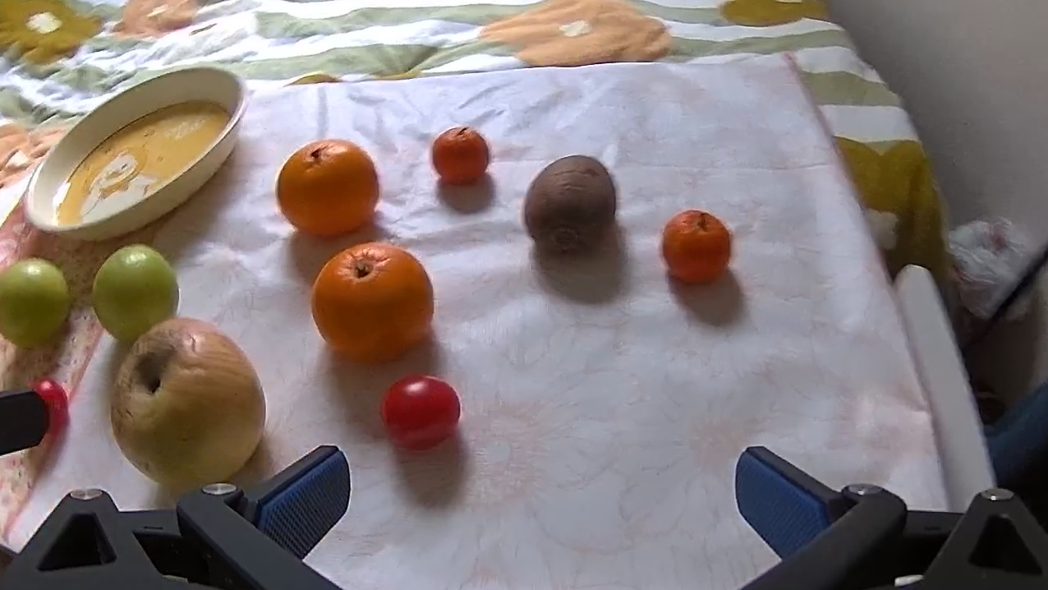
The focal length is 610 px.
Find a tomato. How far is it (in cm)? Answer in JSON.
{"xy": [419, 408], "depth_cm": 24.7}
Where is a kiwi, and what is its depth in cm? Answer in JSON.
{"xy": [570, 204], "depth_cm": 30.9}
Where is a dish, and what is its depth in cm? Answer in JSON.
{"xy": [131, 159], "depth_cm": 40.0}
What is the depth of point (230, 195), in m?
0.370
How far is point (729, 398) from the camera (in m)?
0.270
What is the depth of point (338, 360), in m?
0.288
